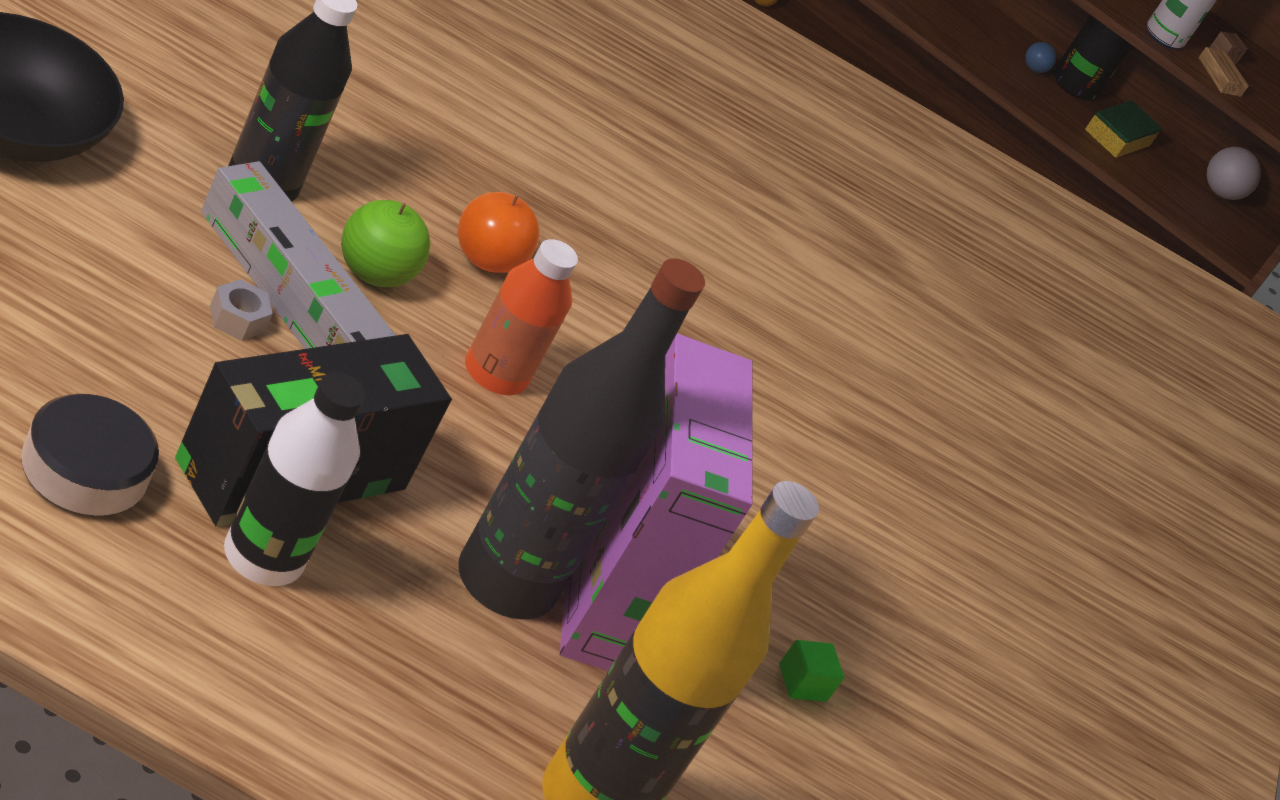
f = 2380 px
Query: I'm curious how wide the block at (811, 670) is. In meters, please.
Result: 0.05
Query: Width of the bottle at (577, 457) please. In meters, please.
Result: 0.08
